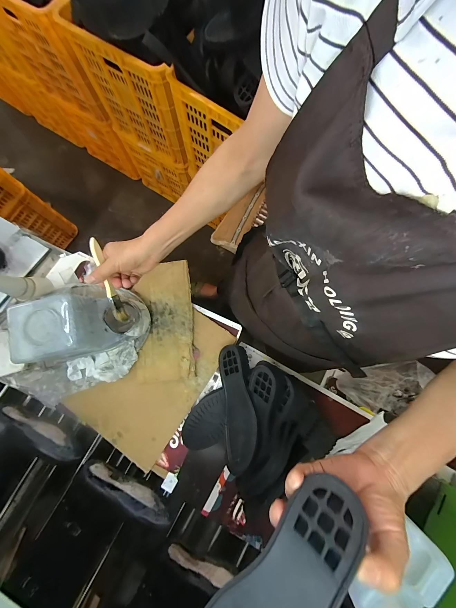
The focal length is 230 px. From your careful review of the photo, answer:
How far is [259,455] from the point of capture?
1.315 ft

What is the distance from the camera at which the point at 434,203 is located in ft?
0.44

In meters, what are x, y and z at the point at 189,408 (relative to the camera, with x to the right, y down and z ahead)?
(-0.080, 0.216, 0.488)

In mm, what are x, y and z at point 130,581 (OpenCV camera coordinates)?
(-192, 548, 463)

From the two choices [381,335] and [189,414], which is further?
[189,414]

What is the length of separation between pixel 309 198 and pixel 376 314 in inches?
4.74

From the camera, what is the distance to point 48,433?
49.2cm

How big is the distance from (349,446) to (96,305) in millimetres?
576

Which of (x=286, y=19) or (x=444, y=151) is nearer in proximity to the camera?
(x=444, y=151)

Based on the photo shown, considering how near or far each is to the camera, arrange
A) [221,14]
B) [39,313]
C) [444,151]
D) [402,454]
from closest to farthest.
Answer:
[444,151]
[402,454]
[39,313]
[221,14]

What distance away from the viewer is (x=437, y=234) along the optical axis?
0.429 ft

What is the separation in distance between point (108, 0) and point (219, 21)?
1.256 feet

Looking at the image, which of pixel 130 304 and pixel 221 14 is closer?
pixel 130 304

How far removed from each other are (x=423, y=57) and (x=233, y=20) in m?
0.68

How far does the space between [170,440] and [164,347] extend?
19.0cm

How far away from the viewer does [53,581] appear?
0.47 metres

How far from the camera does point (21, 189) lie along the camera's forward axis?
3.440 ft

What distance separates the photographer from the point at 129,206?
1.49m

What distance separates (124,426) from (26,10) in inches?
50.75

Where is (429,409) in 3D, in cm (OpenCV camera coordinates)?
(23.6, 12.3, 27.5)

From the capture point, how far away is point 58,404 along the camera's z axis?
0.49 metres

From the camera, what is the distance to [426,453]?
0.25 m

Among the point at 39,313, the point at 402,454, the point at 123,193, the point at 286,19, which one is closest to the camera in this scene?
the point at 286,19
